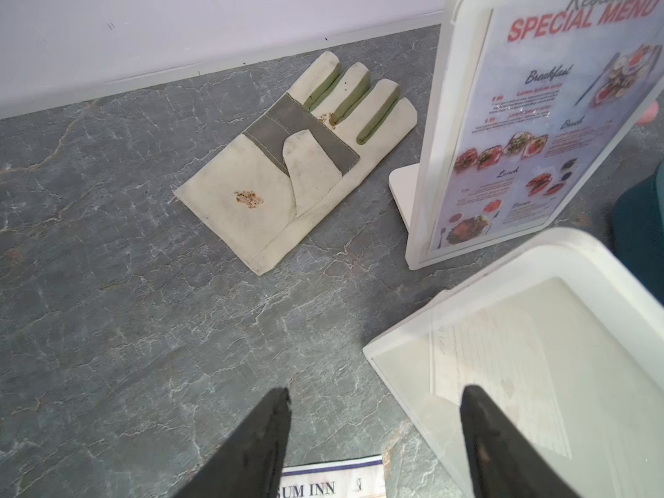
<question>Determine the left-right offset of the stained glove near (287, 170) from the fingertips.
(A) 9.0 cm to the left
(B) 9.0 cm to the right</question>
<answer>A</answer>
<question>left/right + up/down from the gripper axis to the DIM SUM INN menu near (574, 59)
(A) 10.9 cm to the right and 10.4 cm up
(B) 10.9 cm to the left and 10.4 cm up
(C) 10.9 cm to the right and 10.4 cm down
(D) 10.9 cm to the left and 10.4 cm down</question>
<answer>A</answer>
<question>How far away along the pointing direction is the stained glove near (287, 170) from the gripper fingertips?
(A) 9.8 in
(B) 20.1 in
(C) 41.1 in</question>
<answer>A</answer>
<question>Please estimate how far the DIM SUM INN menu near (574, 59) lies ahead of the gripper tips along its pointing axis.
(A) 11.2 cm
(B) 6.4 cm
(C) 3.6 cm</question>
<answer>A</answer>
